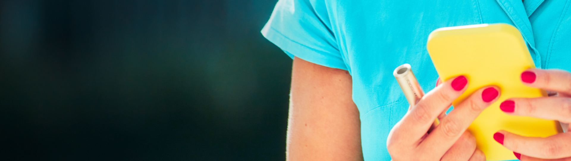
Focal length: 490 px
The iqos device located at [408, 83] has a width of 1.4 cm.
